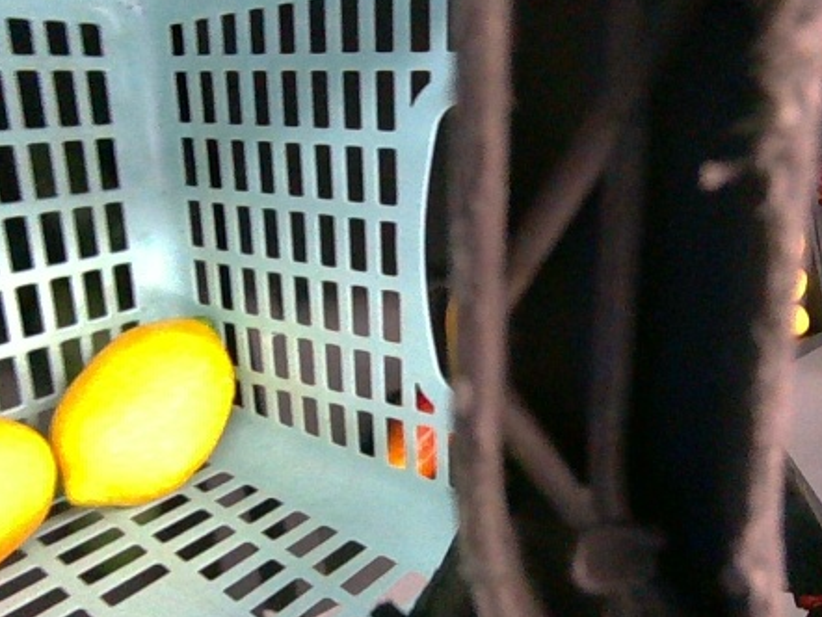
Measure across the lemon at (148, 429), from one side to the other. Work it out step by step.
True span ~ 6.4 cm
Edge pixels: (107, 346), (178, 488)
Span in pixels = sqrt((178 - 107)**2 + (488 - 346)**2) = 159 px
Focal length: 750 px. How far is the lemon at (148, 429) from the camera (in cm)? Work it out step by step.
Depth = focal length * true span / span in pixels = 750 * 6.4 / 159 = 30.2 cm
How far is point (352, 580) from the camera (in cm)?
26.2
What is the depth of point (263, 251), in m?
0.31
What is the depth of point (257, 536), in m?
0.29
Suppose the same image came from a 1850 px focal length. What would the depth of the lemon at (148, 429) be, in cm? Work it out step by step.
Depth = focal length * true span / span in pixels = 1850 * 6.4 / 159 = 74.5 cm
